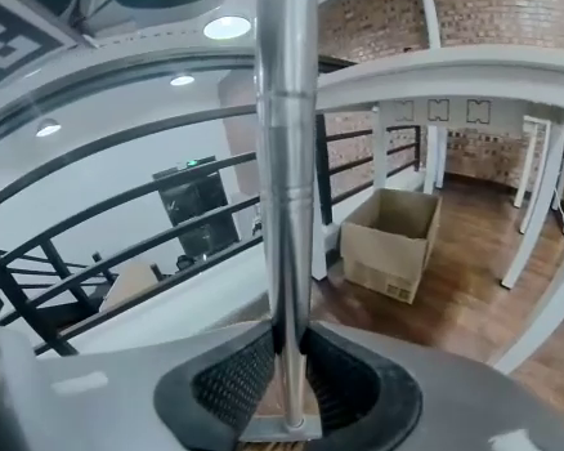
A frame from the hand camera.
[INFO] the spot at pixel 439,137 depth (from camera): 46.1 inches
[INFO] nearest to cam (the spot at pixel 332,205|the spot at pixel 187,223): the spot at pixel 187,223
[INFO] the spot at pixel 130,97 observed depth: 138.0 inches
[INFO] camera depth of the spot at pixel 188,330: 26.2 inches
